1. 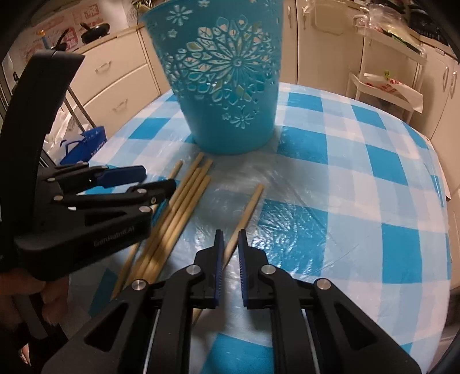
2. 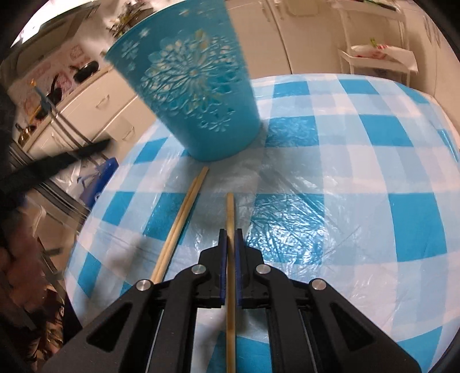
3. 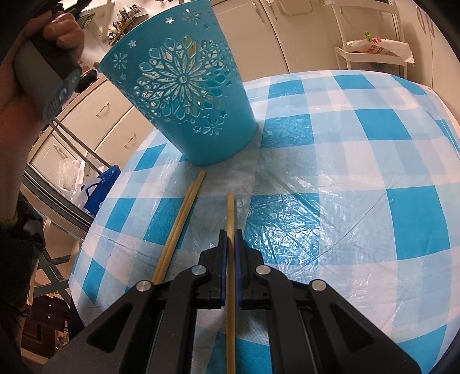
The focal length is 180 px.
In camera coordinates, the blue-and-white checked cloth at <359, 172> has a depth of 0.113 metres.
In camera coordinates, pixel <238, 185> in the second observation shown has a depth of 0.160 metres.
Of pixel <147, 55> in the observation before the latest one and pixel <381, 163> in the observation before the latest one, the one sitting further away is pixel <381, 163> in the observation before the latest one.
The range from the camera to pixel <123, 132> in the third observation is 1.058 metres.
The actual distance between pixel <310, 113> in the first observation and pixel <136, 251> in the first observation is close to 0.267 metres.
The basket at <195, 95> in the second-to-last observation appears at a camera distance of 0.125 metres.
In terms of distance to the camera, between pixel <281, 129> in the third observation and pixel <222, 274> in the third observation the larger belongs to pixel <281, 129> in the third observation.
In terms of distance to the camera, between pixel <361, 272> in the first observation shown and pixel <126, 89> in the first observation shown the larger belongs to pixel <126, 89> in the first observation shown.
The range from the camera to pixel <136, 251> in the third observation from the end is 0.131 metres.
